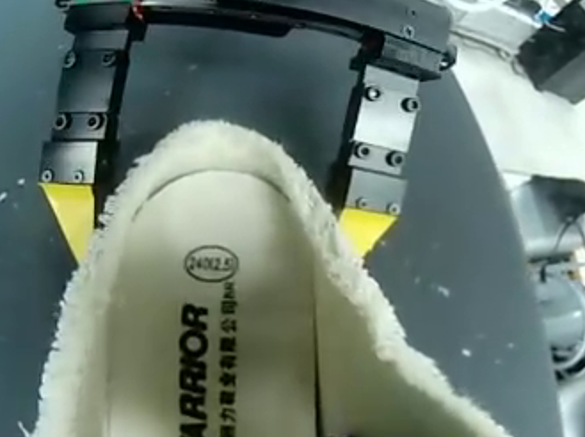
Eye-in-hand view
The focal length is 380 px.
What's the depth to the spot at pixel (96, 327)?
The spot at pixel (96, 327) sits about 91 mm away.
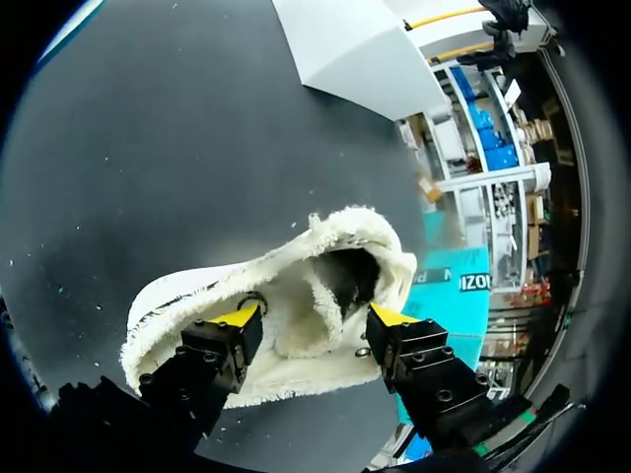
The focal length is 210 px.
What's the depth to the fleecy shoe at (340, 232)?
The fleecy shoe at (340, 232) sits about 81 mm away.
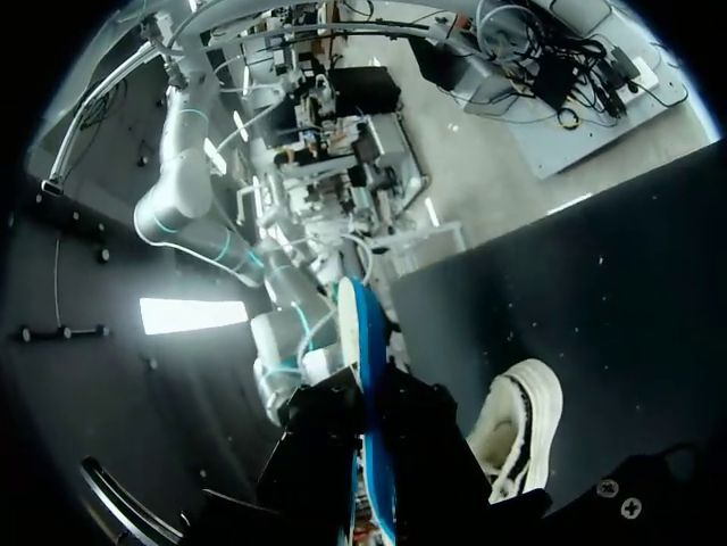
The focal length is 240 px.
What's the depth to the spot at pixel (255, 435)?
The spot at pixel (255, 435) sits about 3208 mm away.
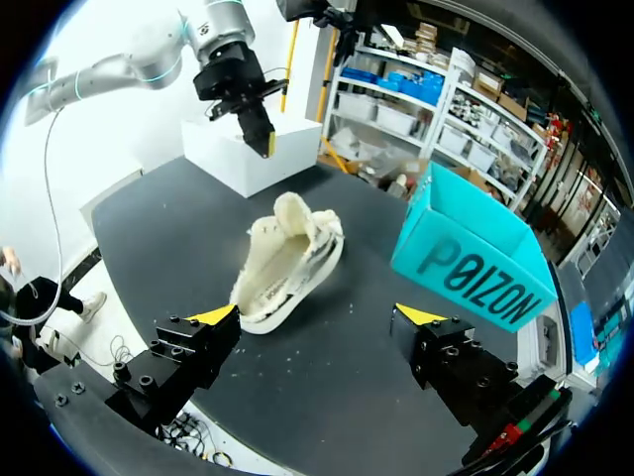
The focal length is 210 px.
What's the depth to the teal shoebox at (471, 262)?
The teal shoebox at (471, 262) sits about 293 mm away.
